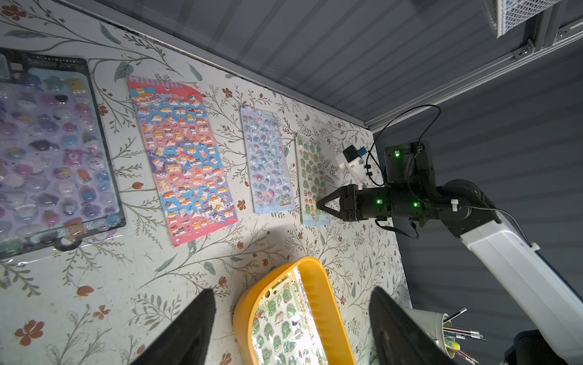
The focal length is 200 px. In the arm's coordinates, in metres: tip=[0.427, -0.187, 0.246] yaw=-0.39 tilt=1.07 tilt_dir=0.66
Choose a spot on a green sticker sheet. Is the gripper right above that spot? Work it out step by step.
Green sticker sheet: at (310, 161)
Spot straight below the gripper: (169, 283)
Gap right in the image ≈ 0.256 m
Gap up in the image ≈ 0.242 m
Image right, in the arm's axes = (cos(yaw), sin(yaw)) = (cos(-0.39), sin(-0.39)) = (0.925, -0.380)
Image up, in the arm's axes = (-sin(yaw), cos(yaw)) = (0.380, 0.925)
Move = gap right * image right + gap up * image up = 0.256 * (0.925, -0.380) + 0.242 * (0.380, 0.925) = (0.329, 0.127) m
Target = tip + move = (0.427, -0.187) + (0.329, 0.127) = (0.756, -0.060) m
Length of the move = sqrt(0.329^2 + 0.127^2) = 0.353 m
Lined up (within 0.02 m)? 0.353 >= 0.02, so no
